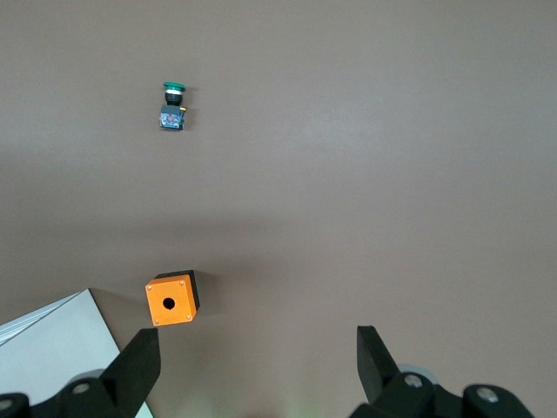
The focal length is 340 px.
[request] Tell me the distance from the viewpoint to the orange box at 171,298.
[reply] 60.1 centimetres.
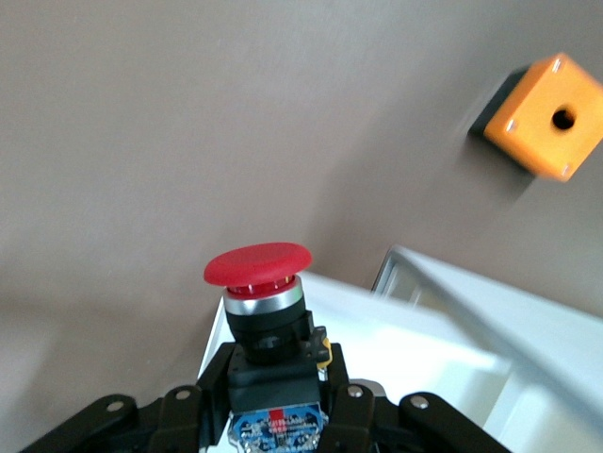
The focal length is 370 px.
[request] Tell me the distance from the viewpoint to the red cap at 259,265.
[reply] 13.1 centimetres.
